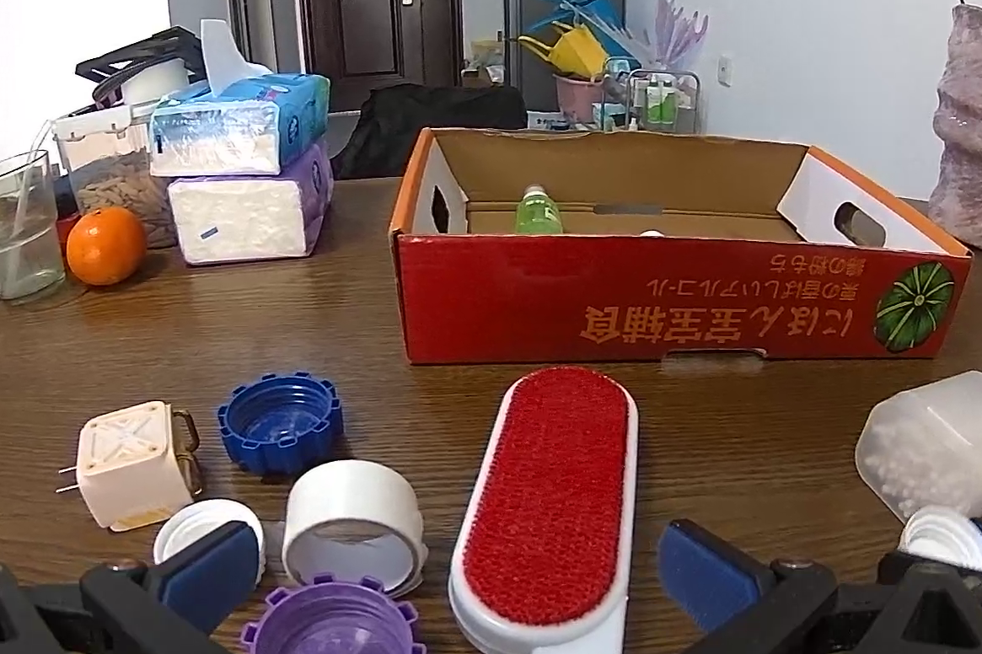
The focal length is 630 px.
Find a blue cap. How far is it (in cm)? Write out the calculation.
Location: (278, 419)
Edges: (221, 436), (342, 414)
Apparent span = √((342 - 221)² + (436 - 414)²) = 123 px
Real span ≈ 5.3 cm
Depth = focal length × real span / apparent span = 630 × 5.3 / 123 = 27.1 cm
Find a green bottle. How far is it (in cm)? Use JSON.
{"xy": [539, 213], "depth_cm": 41.7}
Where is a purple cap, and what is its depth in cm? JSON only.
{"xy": [333, 642], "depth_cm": 17.1}
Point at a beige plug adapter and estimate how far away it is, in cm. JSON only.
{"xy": [130, 462], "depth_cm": 21.9}
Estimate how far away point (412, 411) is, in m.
0.294
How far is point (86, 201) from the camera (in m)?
0.459
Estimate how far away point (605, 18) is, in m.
2.272
